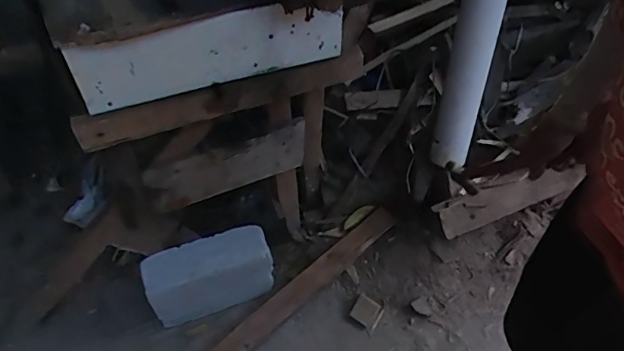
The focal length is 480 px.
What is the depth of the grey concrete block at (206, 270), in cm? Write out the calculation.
Edges: (146, 296), (271, 254)
Physical span ≈ 31.7 cm
Span in pixels = sqrt((271 - 146)^2 + (296 - 254)^2) = 132 px
Depth = focal length * physical span / span in pixels = 480 * 31.7 / 132 = 115.3 cm
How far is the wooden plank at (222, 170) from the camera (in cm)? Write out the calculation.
Edges: (149, 191), (304, 141)
Physical span ≈ 34.0 cm
Span in pixels = sqrt((304 - 149)^2 + (191 - 141)^2) = 163 px
Depth = focal length * physical span / span in pixels = 480 * 34.0 / 163 = 100.1 cm
